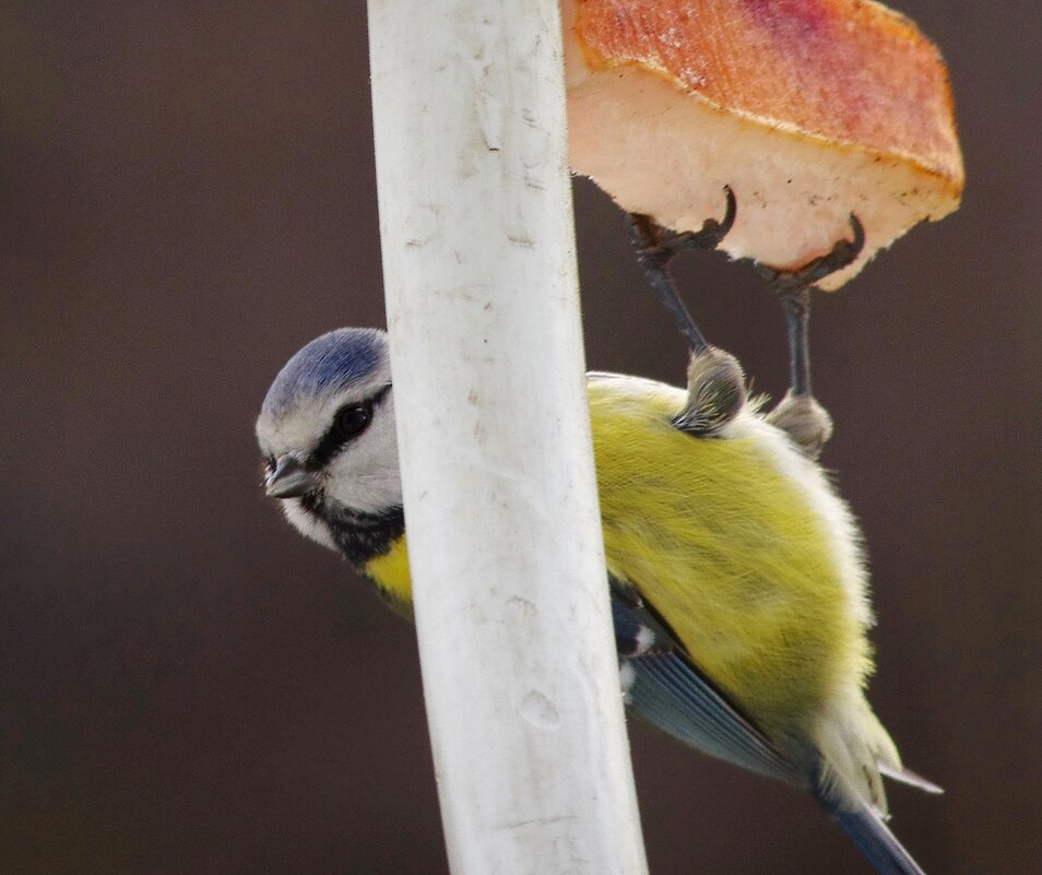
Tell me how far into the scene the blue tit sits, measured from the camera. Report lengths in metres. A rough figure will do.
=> 0.20m
